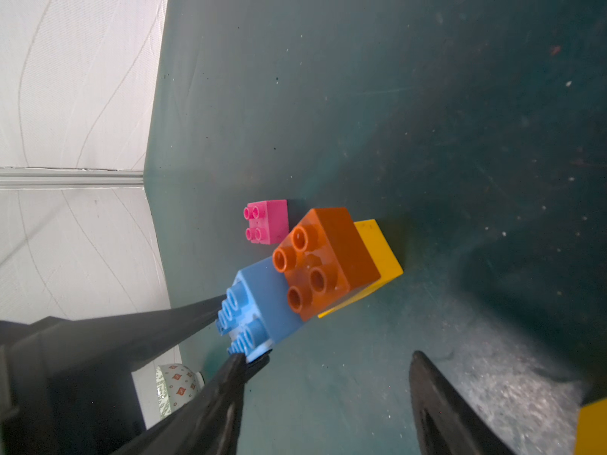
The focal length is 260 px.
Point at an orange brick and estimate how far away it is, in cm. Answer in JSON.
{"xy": [323, 259], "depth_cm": 9.5}
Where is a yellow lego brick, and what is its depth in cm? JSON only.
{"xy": [376, 243], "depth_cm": 13.6}
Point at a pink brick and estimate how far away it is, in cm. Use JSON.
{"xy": [267, 214], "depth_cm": 19.8}
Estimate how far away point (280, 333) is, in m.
0.101
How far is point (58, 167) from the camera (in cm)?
62.0
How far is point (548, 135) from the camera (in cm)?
8.9
